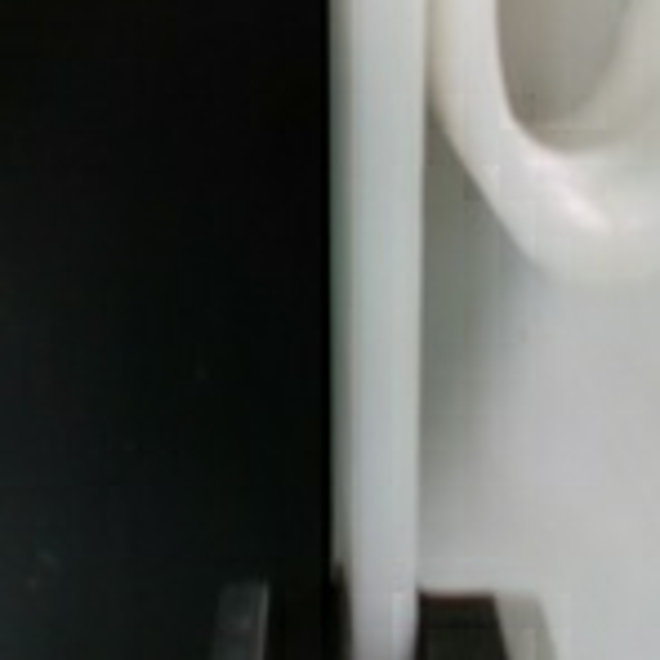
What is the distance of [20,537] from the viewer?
0.107m

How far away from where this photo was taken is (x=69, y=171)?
0.099m

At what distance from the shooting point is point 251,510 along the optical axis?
117 mm

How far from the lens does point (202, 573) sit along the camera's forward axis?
11.7cm

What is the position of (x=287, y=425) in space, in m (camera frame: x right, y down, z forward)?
(-0.007, 0.009, 0.116)

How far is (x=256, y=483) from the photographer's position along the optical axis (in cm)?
11.7

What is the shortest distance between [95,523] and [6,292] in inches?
0.96

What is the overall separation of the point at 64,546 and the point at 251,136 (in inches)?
1.79

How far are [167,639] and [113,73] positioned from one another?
52 mm

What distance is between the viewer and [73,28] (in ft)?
0.313

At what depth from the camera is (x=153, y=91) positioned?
0.329ft

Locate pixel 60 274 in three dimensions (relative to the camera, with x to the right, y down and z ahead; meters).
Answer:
(-0.039, -0.005, 0.101)

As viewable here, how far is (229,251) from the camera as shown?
0.355 ft

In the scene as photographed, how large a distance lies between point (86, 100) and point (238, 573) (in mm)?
50

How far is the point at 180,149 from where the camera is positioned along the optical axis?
0.103 m

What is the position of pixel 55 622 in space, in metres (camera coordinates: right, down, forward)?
(-0.042, 0.025, 0.111)
